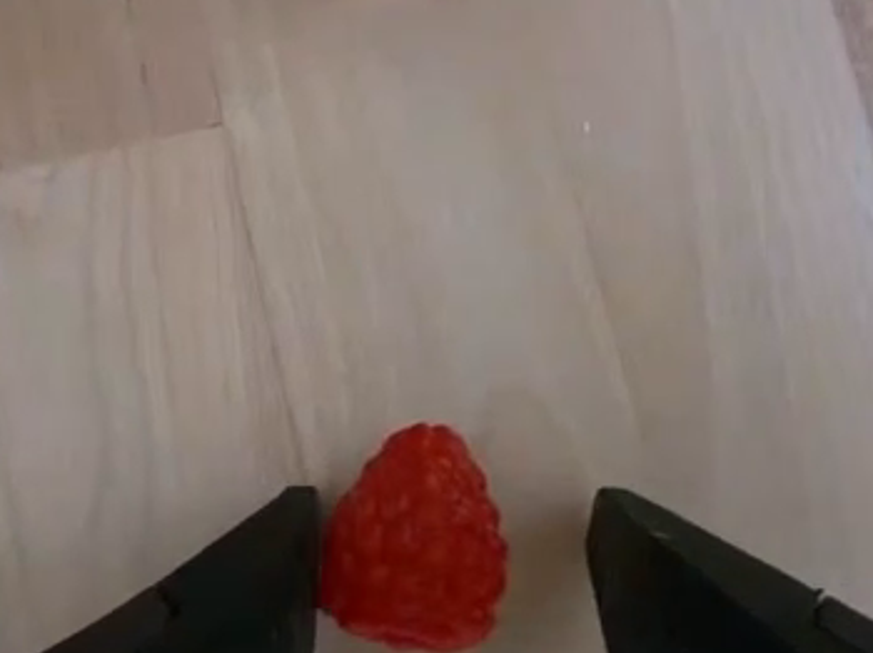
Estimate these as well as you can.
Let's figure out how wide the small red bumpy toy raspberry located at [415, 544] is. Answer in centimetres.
2.0 cm
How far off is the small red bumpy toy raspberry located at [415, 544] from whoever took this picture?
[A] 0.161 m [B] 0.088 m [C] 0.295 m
B
